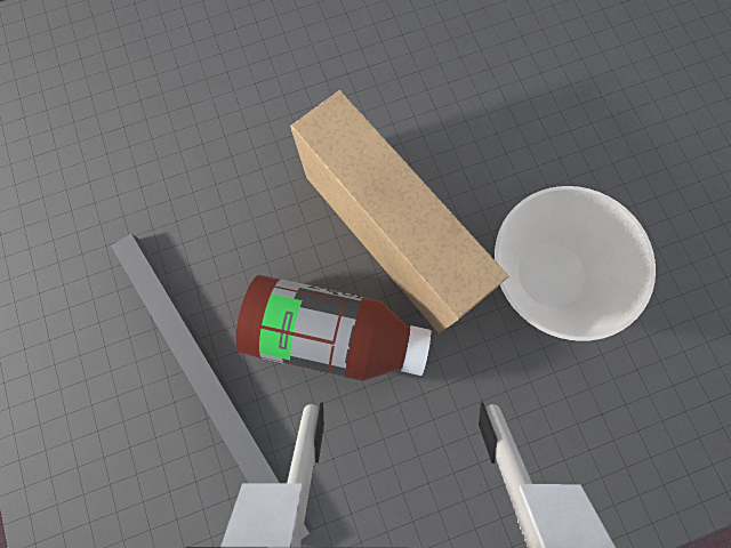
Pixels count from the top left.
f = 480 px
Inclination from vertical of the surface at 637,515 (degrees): 90
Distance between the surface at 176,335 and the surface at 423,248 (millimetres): 180
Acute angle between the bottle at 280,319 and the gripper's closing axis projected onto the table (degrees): 13
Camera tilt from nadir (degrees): 13
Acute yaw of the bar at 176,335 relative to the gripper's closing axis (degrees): 56
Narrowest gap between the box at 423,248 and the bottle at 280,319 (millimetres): 7
